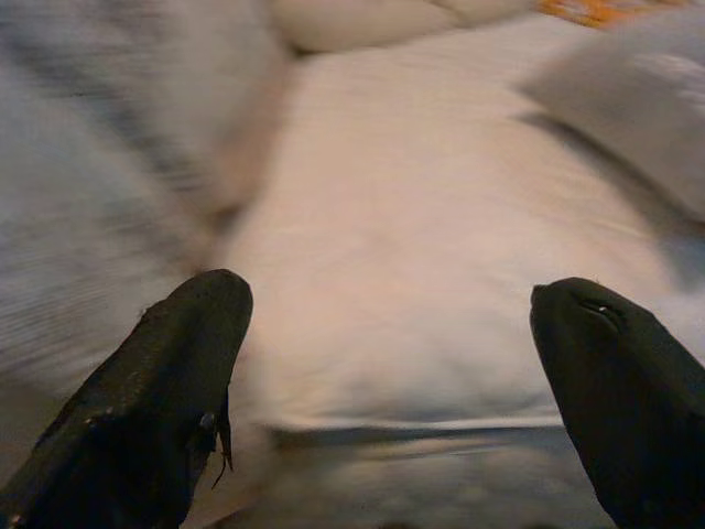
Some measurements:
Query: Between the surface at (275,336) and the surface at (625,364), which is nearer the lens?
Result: The surface at (625,364) sits closer.
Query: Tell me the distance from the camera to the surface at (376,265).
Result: Approximately 17.8 inches.
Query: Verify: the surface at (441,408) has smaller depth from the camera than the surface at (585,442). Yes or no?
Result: no
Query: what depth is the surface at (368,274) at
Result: 17.4 inches or so.
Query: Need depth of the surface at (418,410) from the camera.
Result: Approximately 14.7 inches.
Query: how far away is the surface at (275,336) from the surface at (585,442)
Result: Looks like 13.3 inches.
